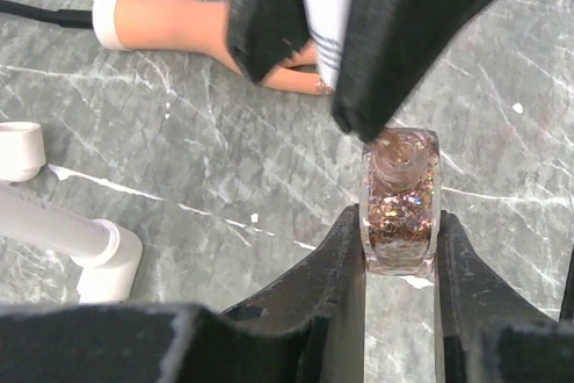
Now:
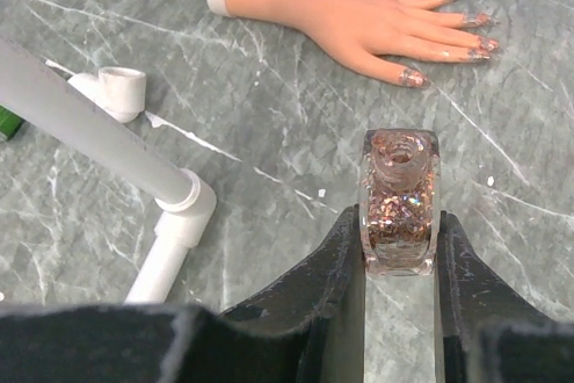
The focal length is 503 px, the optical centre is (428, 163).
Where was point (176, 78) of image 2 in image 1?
[78, 123]
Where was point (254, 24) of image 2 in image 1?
[155, 55]
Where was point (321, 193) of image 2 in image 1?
[254, 218]
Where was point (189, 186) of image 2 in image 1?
[106, 236]
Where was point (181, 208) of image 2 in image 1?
[102, 261]
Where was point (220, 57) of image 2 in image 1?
[124, 94]
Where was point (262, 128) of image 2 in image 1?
[181, 161]
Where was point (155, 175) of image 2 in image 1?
[68, 231]
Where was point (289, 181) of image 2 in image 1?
[218, 212]
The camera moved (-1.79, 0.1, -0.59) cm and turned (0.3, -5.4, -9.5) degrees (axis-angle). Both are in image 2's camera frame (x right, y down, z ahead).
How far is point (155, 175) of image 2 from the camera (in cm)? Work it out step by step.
Match in image 1: (68, 231)
Lens distortion: too large to triangulate
Depth by eye ≈ 32.3 cm
